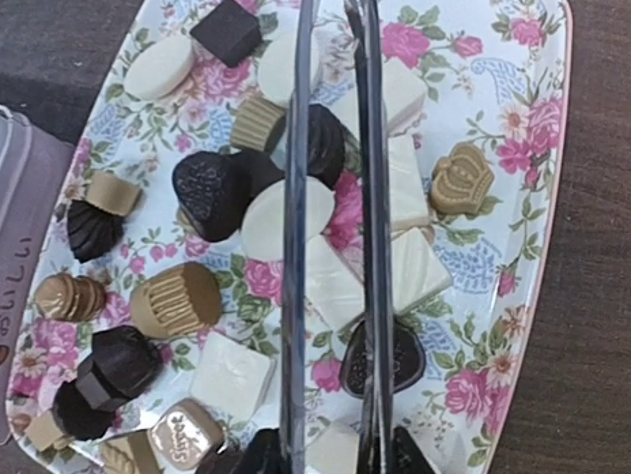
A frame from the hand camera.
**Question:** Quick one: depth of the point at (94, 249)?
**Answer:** The camera is 19.0 cm from the point at (94, 249).

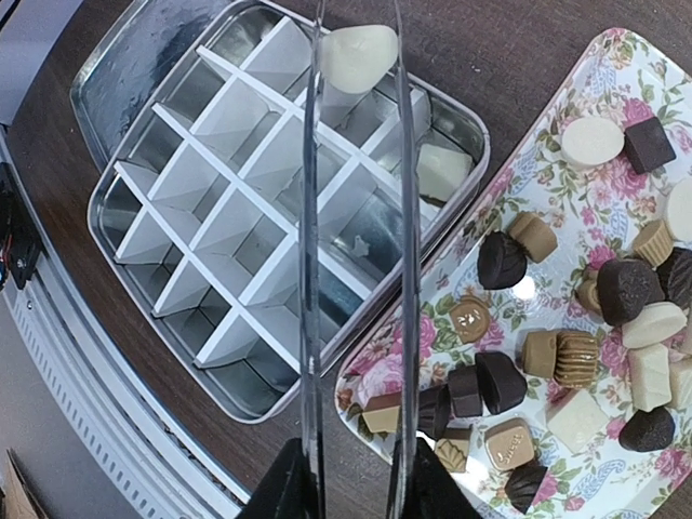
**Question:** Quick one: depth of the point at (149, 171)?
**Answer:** The camera is 21.3 cm from the point at (149, 171).

